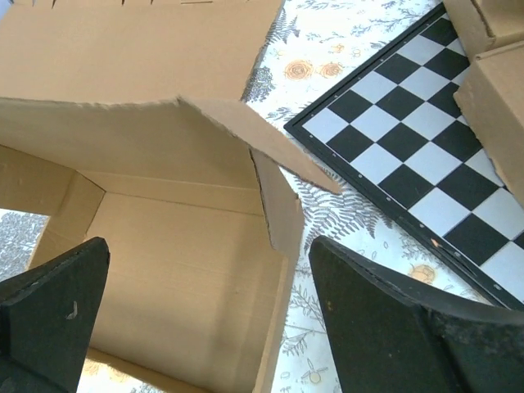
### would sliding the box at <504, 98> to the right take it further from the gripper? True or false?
true

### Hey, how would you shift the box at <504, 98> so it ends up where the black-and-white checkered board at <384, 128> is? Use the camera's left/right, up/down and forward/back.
2.5 inches to the left / 0.4 inches down / 3.0 inches forward

